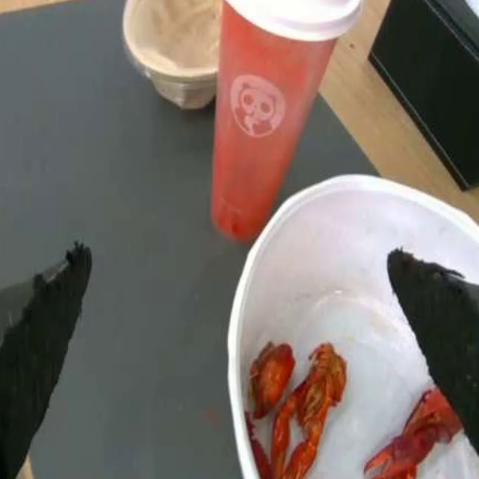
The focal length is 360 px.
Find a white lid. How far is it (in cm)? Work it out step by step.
Pixel: (292, 15)
Endpoints: (243, 16), (358, 16)
Size in the image = 358 − 243 = 115 px
Physical size ≈ 6.7 cm
Distance from the camera = focal length × physical size / size in the image = 360 × 6.7 / 115 = 21.0 cm
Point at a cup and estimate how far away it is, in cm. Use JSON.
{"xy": [279, 35], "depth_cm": 20.1}
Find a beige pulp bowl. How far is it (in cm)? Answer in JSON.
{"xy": [170, 28], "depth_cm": 42.2}
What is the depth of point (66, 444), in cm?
26.2
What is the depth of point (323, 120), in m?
0.450
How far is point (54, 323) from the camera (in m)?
0.095
